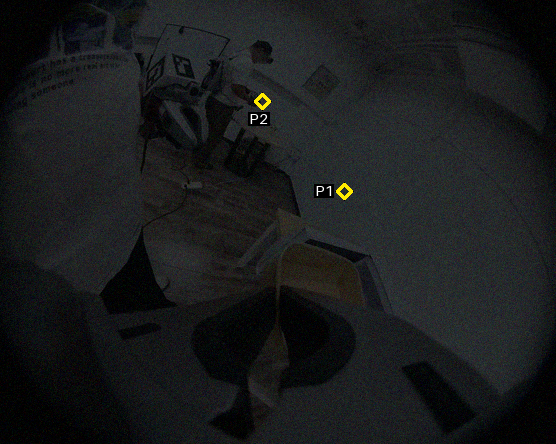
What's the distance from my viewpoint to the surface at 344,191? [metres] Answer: 1.52
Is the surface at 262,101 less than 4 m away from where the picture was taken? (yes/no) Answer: yes
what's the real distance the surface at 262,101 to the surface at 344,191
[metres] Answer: 2.01
